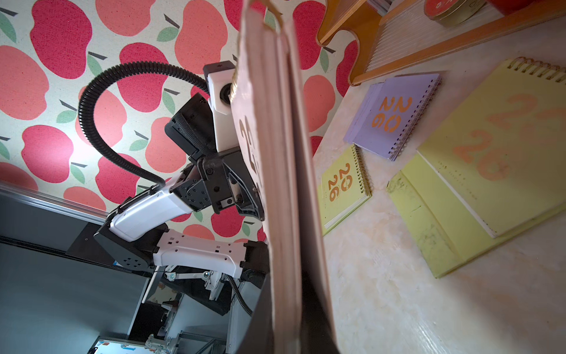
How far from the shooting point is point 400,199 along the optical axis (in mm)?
320

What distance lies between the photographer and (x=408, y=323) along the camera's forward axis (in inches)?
9.64

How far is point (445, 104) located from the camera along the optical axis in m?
0.308

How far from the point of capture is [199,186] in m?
0.292

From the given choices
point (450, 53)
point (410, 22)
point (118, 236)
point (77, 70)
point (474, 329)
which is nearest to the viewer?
point (474, 329)

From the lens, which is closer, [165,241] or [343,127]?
[165,241]

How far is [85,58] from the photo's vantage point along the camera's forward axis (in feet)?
1.863

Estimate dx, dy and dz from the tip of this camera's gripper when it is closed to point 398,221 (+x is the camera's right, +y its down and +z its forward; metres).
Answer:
(0.178, 0.022, 0.213)

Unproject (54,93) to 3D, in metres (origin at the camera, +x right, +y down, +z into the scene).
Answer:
(-0.686, -0.216, 0.590)

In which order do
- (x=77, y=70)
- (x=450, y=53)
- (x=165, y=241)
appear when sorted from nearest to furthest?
(x=450, y=53), (x=165, y=241), (x=77, y=70)

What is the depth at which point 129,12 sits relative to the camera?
0.542 metres

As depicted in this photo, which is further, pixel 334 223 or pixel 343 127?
pixel 343 127

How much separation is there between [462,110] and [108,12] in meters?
0.835

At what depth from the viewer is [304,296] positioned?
72 millimetres

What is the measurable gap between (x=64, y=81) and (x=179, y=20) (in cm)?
38.1

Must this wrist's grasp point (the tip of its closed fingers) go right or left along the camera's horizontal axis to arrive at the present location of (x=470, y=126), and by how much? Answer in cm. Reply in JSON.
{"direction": "right", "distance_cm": 23.7}

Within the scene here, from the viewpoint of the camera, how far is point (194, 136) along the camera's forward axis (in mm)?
254

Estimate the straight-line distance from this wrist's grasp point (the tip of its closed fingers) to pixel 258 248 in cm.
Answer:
41.8

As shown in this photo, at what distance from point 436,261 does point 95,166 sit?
943mm

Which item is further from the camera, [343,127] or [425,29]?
[343,127]

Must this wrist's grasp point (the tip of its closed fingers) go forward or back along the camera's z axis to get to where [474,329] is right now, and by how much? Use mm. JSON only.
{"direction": "forward", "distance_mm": 97}

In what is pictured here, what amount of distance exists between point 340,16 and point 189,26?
423 millimetres

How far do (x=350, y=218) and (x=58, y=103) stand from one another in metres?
0.889

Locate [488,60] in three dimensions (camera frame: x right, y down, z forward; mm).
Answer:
(282, -142, 272)

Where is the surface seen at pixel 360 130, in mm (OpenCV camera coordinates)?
(180, -92, 468)

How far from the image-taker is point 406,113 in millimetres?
357

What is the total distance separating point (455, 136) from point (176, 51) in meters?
0.700
